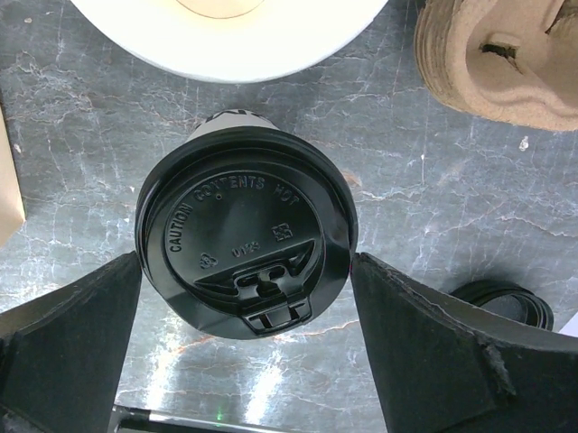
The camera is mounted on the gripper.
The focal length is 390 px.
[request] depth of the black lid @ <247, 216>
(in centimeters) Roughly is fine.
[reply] 14 cm.
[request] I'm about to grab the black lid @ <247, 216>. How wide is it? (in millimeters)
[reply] 82 mm.
